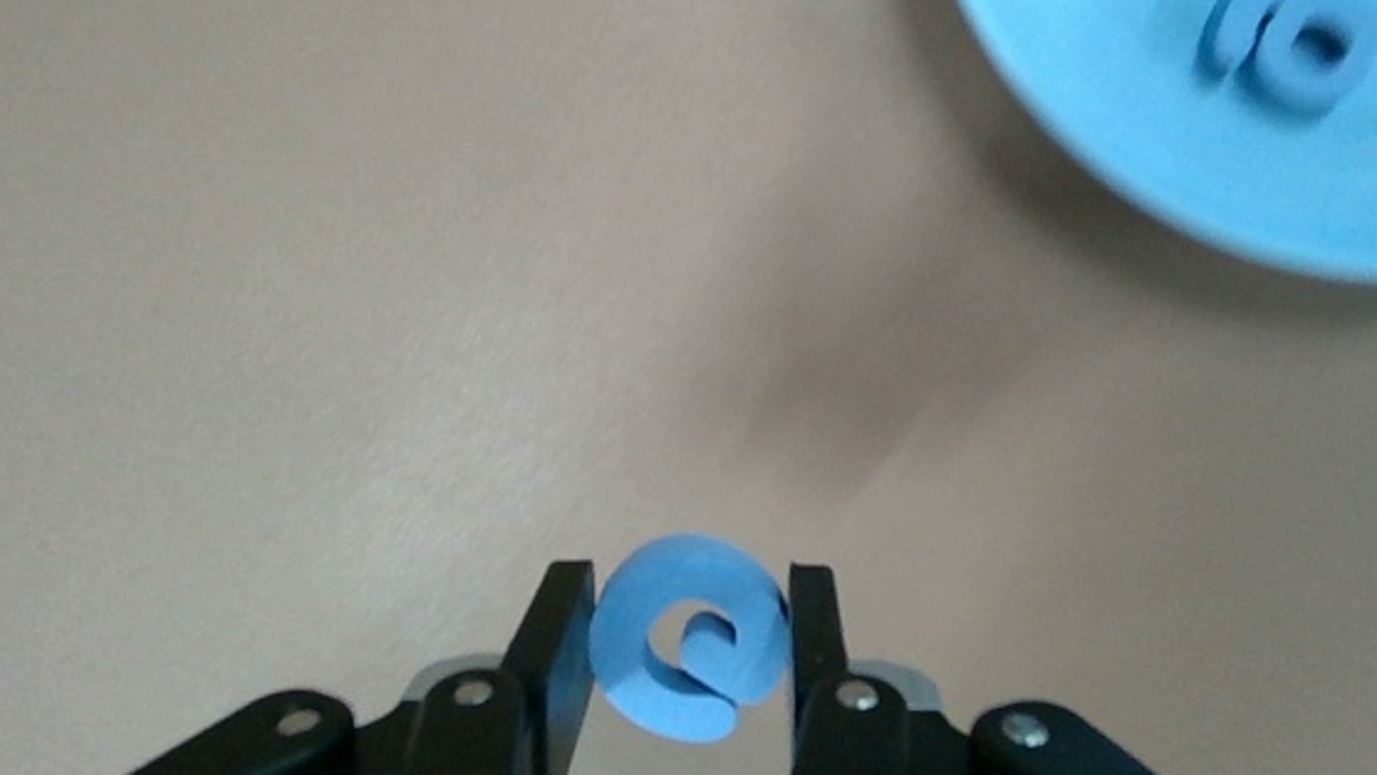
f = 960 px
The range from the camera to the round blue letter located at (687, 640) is 15.0 centimetres.
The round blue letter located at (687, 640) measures 3.2 centimetres across.
